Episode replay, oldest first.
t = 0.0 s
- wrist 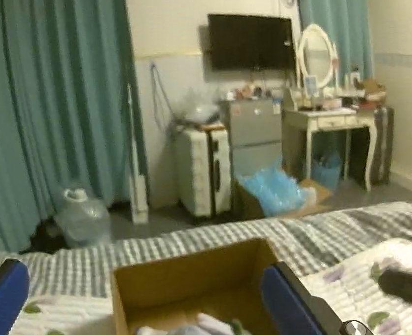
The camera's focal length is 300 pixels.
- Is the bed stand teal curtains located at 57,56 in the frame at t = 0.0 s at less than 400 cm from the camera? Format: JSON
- {"result": true}
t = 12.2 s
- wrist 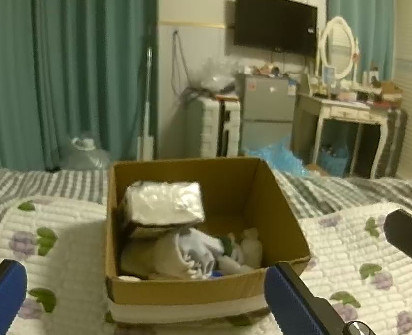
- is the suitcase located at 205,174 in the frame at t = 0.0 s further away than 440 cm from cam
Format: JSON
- {"result": false}
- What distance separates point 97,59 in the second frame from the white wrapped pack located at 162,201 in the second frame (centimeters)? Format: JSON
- {"result_cm": 206}
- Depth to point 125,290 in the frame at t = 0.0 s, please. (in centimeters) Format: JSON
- {"result_cm": 39}
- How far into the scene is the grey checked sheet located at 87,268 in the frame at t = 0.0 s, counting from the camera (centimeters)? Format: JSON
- {"result_cm": 54}
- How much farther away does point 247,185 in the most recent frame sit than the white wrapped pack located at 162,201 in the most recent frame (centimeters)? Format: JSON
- {"result_cm": 14}
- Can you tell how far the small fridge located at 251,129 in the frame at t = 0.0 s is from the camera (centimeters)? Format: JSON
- {"result_cm": 201}
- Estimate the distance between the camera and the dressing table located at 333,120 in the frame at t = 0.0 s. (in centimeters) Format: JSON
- {"result_cm": 215}
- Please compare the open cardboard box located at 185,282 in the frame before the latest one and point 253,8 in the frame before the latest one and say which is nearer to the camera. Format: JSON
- {"result": "open cardboard box located at 185,282 in the frame before the latest one"}
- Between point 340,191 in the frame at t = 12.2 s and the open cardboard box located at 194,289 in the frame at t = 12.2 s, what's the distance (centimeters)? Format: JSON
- {"result_cm": 49}
